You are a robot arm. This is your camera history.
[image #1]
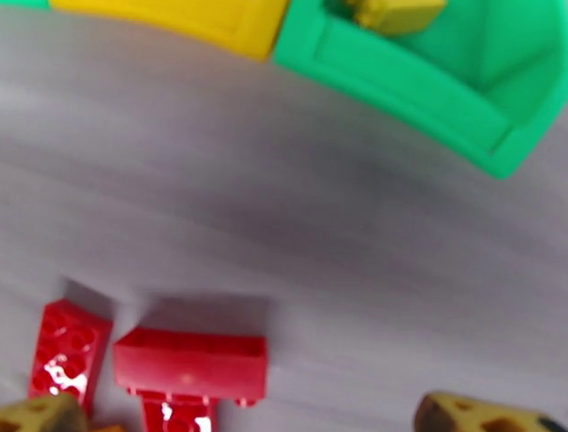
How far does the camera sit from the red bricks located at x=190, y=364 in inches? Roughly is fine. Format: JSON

{"result_in": 5}

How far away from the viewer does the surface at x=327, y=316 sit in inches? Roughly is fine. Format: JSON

{"result_in": 7}

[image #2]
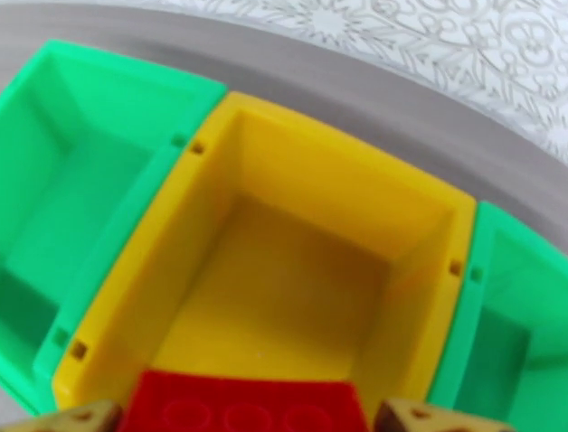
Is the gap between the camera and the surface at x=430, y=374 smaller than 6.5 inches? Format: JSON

{"result": true}

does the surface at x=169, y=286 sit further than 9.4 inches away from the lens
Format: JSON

{"result": false}

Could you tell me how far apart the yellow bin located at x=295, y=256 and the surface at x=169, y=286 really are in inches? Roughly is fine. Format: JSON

{"result_in": 3}

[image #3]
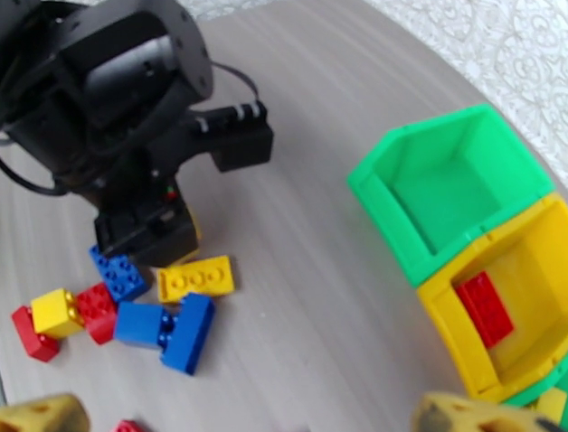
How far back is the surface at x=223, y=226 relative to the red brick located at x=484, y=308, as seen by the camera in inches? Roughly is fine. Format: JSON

{"result_in": 3}

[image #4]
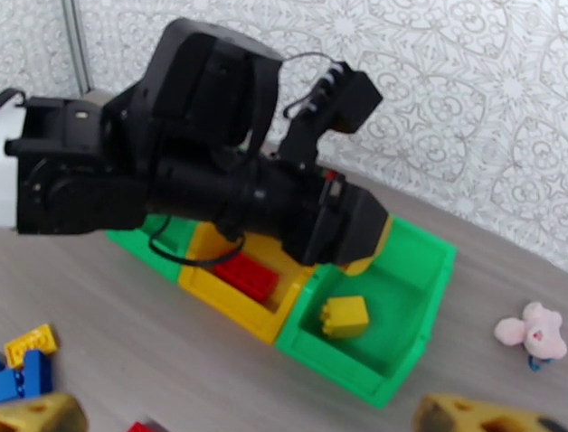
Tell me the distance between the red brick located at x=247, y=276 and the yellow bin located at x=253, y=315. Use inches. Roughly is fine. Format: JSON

{"result_in": 2}

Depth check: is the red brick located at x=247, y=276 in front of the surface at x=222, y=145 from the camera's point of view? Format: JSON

{"result": false}

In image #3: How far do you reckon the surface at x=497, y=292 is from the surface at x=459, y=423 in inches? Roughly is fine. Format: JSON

{"result_in": 11}

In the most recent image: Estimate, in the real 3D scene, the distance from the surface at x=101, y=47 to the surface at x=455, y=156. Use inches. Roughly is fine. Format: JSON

{"result_in": 29}

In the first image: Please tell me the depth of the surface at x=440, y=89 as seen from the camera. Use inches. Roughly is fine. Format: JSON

{"result_in": 5}

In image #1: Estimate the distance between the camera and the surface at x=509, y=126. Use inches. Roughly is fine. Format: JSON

{"result_in": 5}

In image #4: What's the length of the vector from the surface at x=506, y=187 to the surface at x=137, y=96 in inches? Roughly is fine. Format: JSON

{"result_in": 20}

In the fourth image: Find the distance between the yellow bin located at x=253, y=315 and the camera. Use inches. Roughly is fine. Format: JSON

{"result_in": 14}

